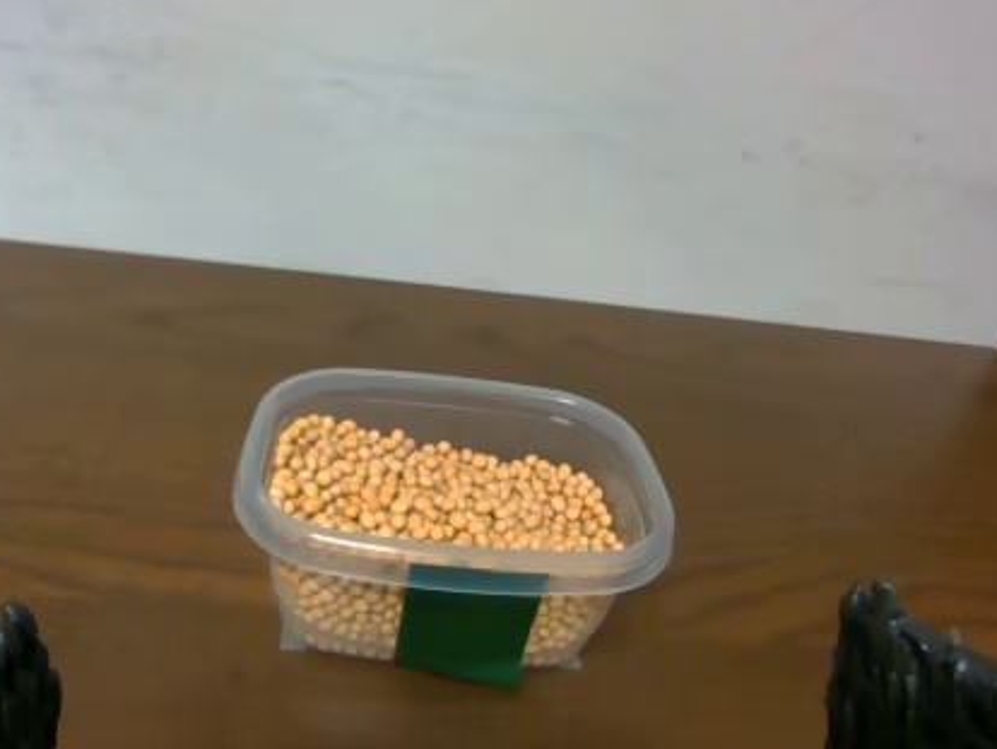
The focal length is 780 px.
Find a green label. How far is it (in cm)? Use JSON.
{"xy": [463, 637], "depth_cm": 27.7}
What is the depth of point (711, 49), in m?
0.53
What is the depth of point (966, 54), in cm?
54.1
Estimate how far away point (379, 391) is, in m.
0.34
